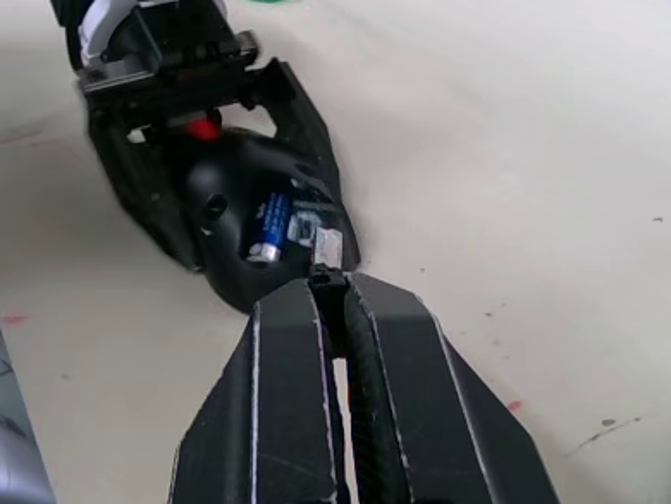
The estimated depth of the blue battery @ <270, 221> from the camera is 250 mm.
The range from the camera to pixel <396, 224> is 290 mm.
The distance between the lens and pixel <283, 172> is 263 mm.
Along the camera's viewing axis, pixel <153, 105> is 266 mm out.
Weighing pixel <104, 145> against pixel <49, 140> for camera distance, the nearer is pixel <104, 145>.
